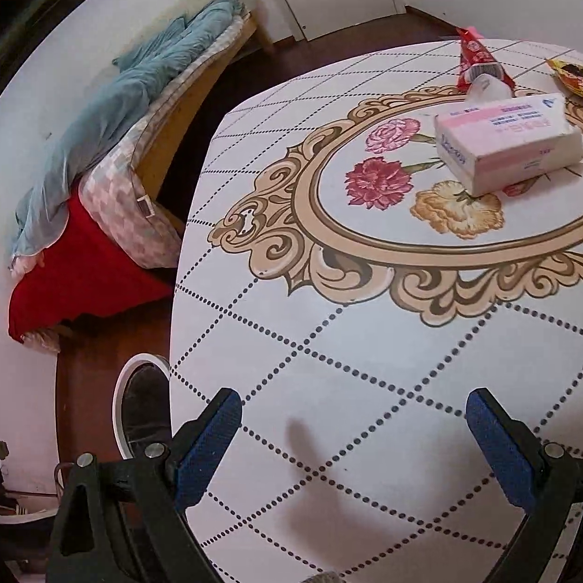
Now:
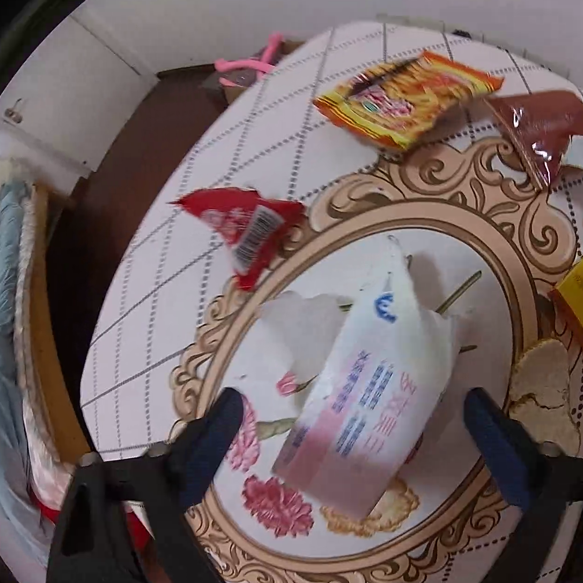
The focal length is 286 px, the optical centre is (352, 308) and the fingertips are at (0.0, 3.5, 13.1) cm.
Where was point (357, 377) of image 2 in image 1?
[521, 108]
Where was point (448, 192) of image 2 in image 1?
out of view
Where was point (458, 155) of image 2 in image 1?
out of view
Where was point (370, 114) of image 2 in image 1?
[570, 76]
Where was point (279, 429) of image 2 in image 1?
[432, 140]
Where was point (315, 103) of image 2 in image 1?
[545, 59]
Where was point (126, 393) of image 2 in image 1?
[299, 103]
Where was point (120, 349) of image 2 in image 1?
[321, 84]
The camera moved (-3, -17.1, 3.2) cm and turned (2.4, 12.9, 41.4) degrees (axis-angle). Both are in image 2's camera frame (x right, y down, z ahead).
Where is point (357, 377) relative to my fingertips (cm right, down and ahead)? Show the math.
Same point in image 1: (521, 108)
Lens distortion: too large to triangulate
Depth by eye ≈ 10.1 cm
Right of the camera = (x − centre x) × depth ÷ focal length = (357 − 352) × 10.1 ÷ 286 = 0.2 cm
Down from the camera = (y − centre y) × depth ÷ focal length = (377 − 308) × 10.1 ÷ 286 = 2.4 cm
From the fingertips = (right, down, depth) − fingertips = (0.2, 2.4, 10.1) − (0.0, 3.5, 13.1) = (0.2, -1.1, -3.0) cm
Between the fingers? maybe
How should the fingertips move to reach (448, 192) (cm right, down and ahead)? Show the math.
Same point in image 1: out of view, so can't triangulate
Depth by eye ≈ 14.1 cm
Right of the camera ≈ 5.2 cm
Down from the camera ≈ -6.3 cm
From the fingertips = (right, down, depth) − fingertips = (5.2, -6.3, 14.1) − (0.0, 3.5, 13.1) = (5.2, -9.8, 1.0) cm
Between the fingers? no
